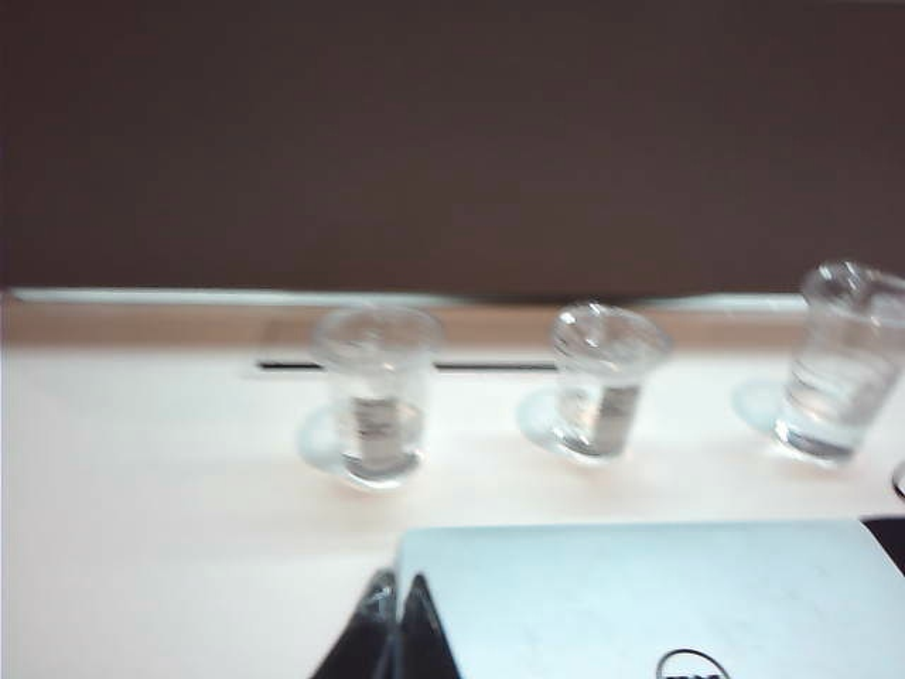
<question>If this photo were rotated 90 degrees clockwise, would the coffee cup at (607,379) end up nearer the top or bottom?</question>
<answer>bottom</answer>
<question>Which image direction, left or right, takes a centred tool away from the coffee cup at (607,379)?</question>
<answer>left</answer>
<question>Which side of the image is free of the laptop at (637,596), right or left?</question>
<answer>left</answer>
